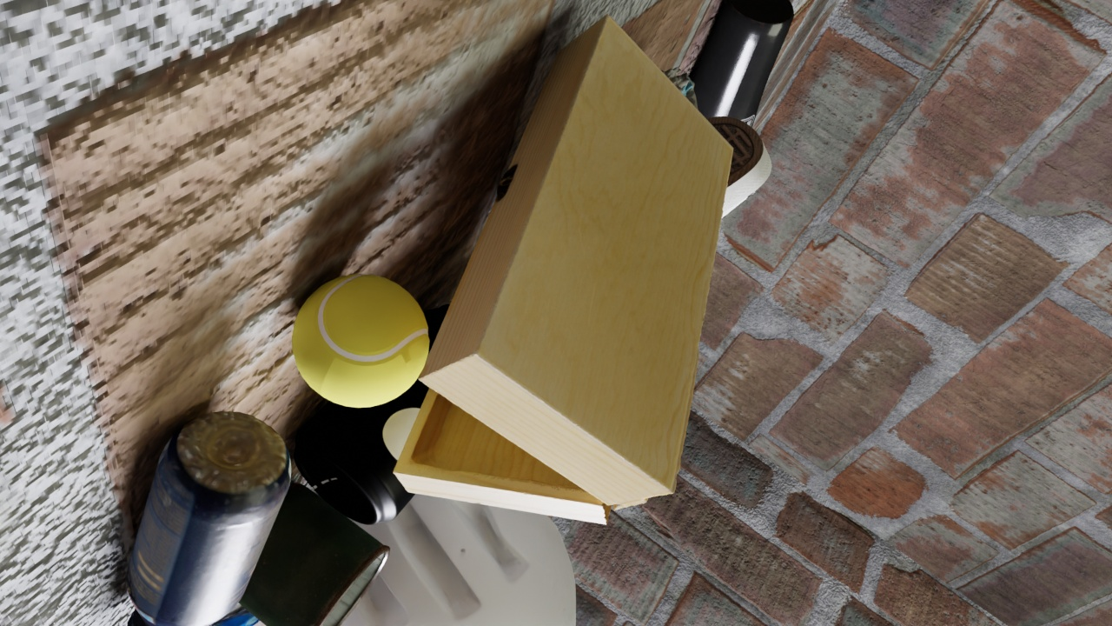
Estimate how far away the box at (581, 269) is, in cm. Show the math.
Edge pixels: (611, 19), (476, 501)
Actual size ≈ 28.9 cm
Size in the image = √((611 - 476)² + (501 - 19)²) = 501 px
Focal length ≈ 800 px
Distance from the camera = focal length × actual size / size in the image = 800 × 28.9 / 501 = 46.1 cm
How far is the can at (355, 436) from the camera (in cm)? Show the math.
Edge pixels: (426, 310), (385, 521)
Actual size ≈ 14.2 cm
Size in the image = √((426 - 385)² + (521 - 310)²) = 215 px
Distance from the camera = focal length × actual size / size in the image = 800 × 14.2 / 215 = 52.8 cm
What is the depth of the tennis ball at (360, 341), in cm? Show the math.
Edge pixels: (291, 341), (429, 341)
Actual size ≈ 6.8 cm
Size in the image = 429 - 291 = 138 px
Distance from the camera = focal length × actual size / size in the image = 800 × 6.8 / 138 = 39.4 cm
